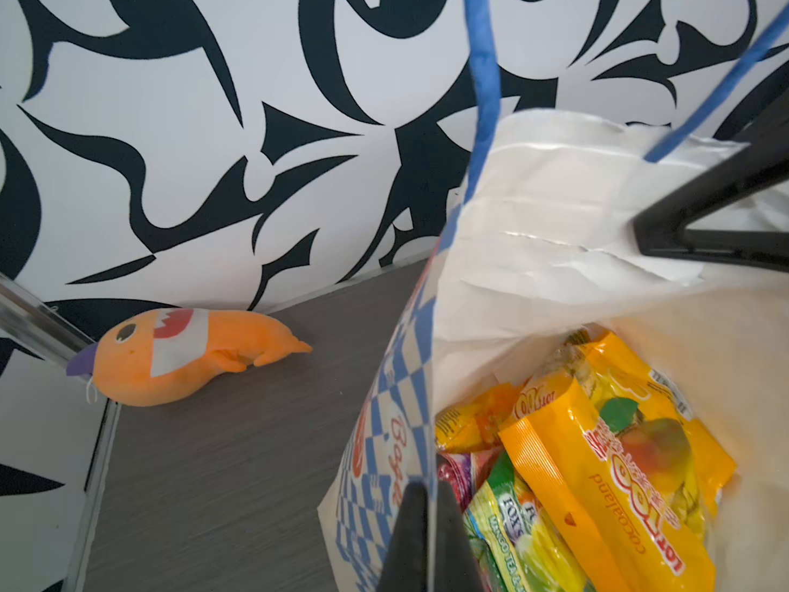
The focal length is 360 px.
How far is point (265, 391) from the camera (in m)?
0.45
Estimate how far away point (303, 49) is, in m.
0.37
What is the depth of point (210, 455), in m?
0.41
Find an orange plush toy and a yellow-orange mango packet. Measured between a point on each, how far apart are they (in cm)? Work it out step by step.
Orange plush toy: at (158, 356), depth ≈ 38.7 cm
Yellow-orange mango packet: at (619, 484), depth ≈ 21.9 cm
Offset in the image plane ≈ 40.7 cm
Depth offset = 38.7 − 21.9 = 16.8 cm
Straight-line distance = √(offset in the image plane² + depth offset²) = √(40.7² + 16.8²) = 44.0 cm
